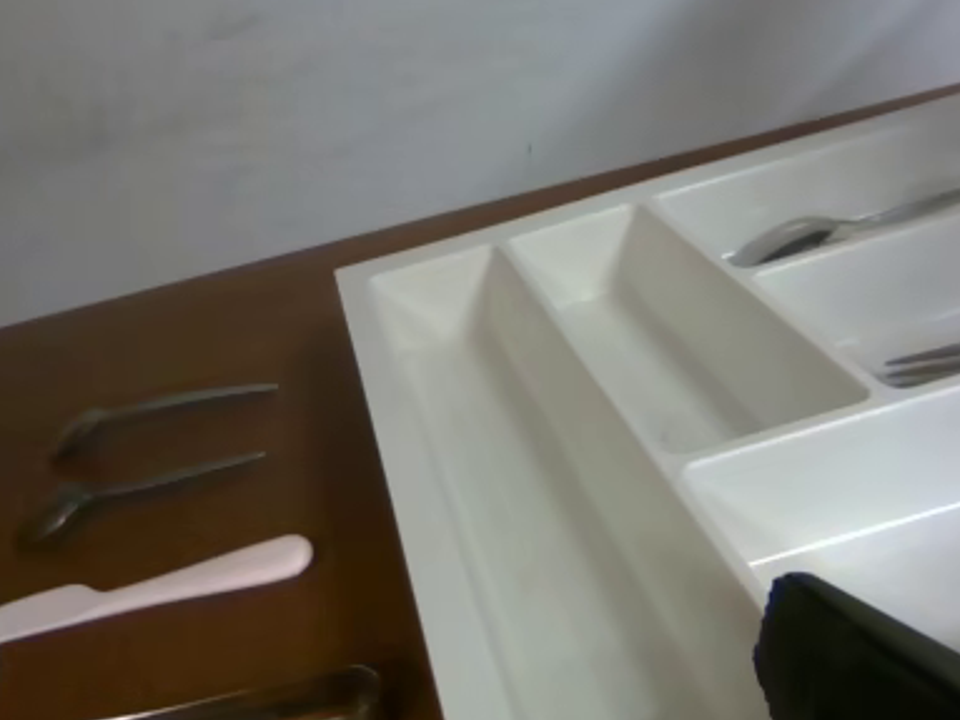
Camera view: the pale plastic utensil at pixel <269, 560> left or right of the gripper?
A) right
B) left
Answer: B)
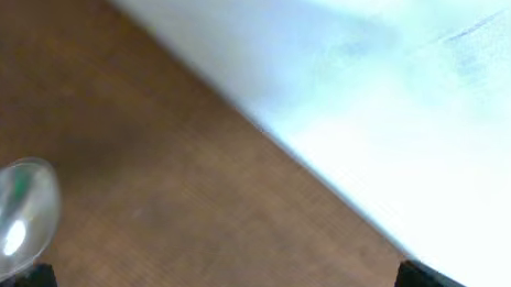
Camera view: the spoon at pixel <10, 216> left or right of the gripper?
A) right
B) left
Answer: B)
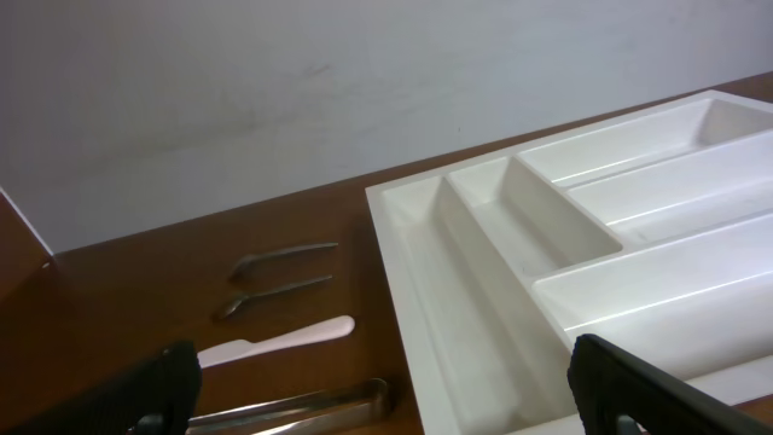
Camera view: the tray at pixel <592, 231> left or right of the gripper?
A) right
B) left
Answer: A)
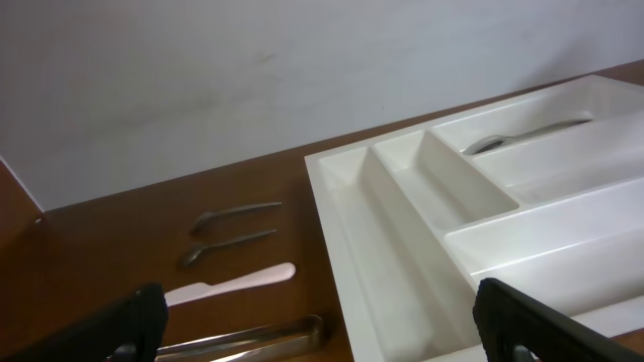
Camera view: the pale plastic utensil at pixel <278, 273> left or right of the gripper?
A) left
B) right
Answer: A)
